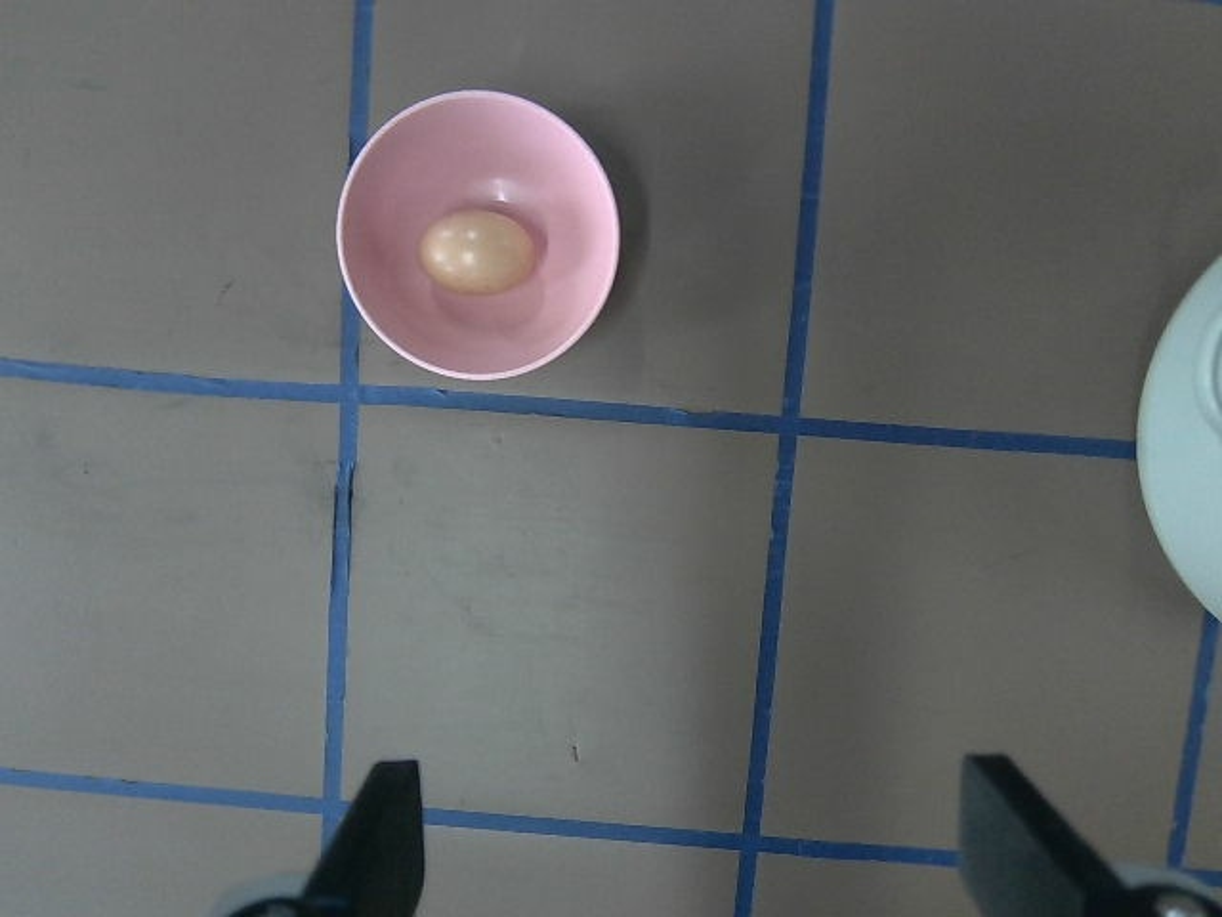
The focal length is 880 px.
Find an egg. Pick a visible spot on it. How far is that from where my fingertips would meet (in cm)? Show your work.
Where the fingertips would meet: at (684, 778), depth ≈ 16.0 cm
Egg: at (478, 251), depth ≈ 44.0 cm
Ahead = object depth - fingertip depth = 44.0 - 16.0 = 28.0 cm
Right of the fingertips ≈ -8.2 cm
Down from the fingertips ≈ -16.1 cm
Straight-line distance = √(ahead² + right² + down²) = √(28.0² + (-8.2)² + (-16.1)²) = 33.3 cm
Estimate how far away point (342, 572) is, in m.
0.49
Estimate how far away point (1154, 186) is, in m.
0.46
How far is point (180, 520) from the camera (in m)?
0.49
